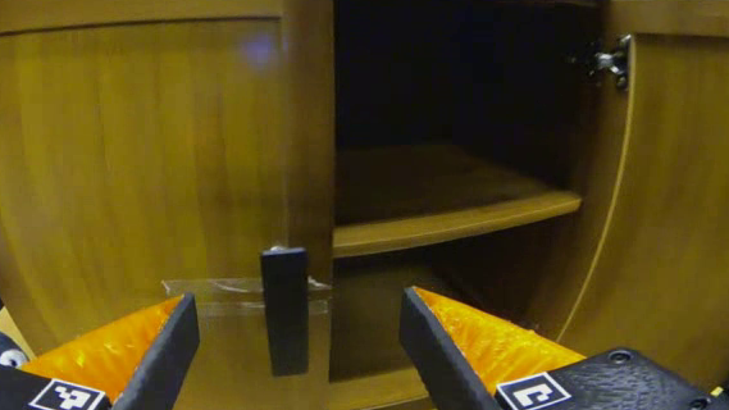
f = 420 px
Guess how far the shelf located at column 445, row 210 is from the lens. 13.3 in
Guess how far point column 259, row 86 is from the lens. 8.5 in
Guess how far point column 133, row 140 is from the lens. 8.1 in
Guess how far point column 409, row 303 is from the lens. 6.0 in
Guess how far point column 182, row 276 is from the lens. 10.0 in
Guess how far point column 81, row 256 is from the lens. 8.9 in
